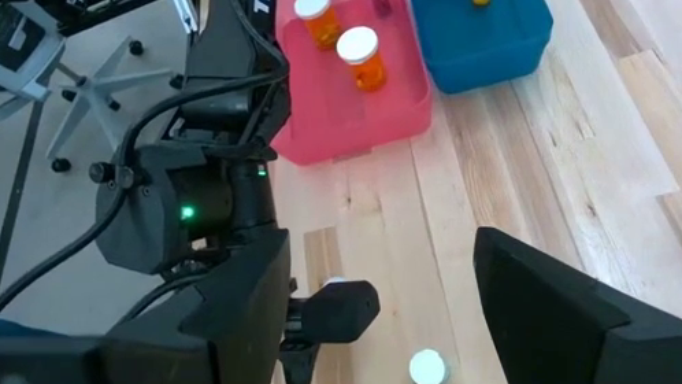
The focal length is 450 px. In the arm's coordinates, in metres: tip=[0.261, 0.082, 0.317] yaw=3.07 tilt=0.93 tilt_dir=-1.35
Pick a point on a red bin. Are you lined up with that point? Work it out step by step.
Red bin: at (406, 113)
Where the gripper would land, going straight down: (487, 371)
Offset right in the image ≈ -0.037 m
Offset up in the image ≈ 0.237 m
Image right, in the arm's axes = (cos(yaw), sin(yaw)) = (cos(3.07), sin(3.07)) = (-0.997, 0.072)
Image up, in the arm's axes = (-sin(yaw), cos(yaw)) = (-0.072, -0.997)
Move = offset right · image right + offset up · image up = -0.037 · (-0.997, 0.072) + 0.237 · (-0.072, -0.997) = (0.020, -0.239) m
Goal = tip + move = (0.261, 0.082) + (0.020, -0.239) = (0.281, -0.157) m
Distance to move = √(0.020² + (-0.239)²) = 0.240 m
Lined up (within 0.02 m)? 0.240 ≥ 0.02, so no
